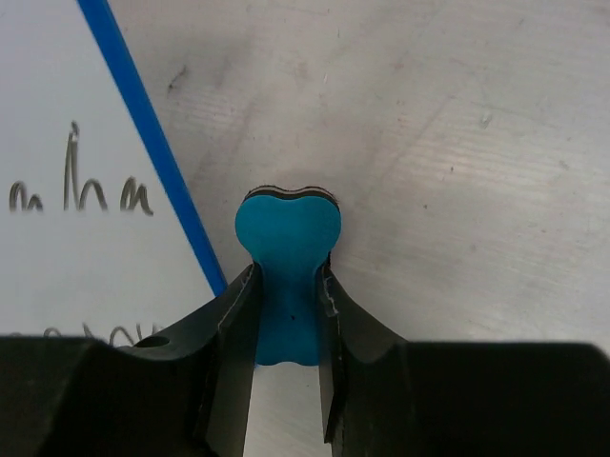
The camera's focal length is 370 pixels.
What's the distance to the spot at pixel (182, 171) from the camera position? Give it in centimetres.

About 18.7 cm

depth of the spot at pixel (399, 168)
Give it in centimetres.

About 15.2 cm

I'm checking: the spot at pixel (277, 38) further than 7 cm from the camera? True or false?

True

